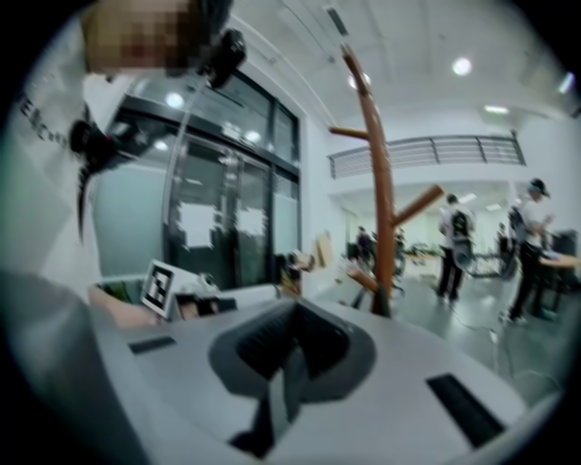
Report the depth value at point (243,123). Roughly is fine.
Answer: From the look of it, point (243,123) is 7 feet from the camera.
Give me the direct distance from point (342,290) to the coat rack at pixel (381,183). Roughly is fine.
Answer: As the crow flies, point (342,290) to the coat rack at pixel (381,183) is 9 feet.
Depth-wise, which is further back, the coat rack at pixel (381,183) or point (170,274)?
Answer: Of the coat rack at pixel (381,183) and point (170,274), the one farther from the camera is the coat rack at pixel (381,183).
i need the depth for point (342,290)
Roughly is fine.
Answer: In this image, the depth of point (342,290) is roughly 8 feet.
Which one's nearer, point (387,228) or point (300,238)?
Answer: From the camera's viewpoint, the closer of point (387,228) and point (300,238) is point (387,228).
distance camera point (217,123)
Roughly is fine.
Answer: Point (217,123) has a depth from the camera of 6 feet.
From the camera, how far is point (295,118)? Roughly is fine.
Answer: From where the picture was taken, point (295,118) is about 11 feet away.
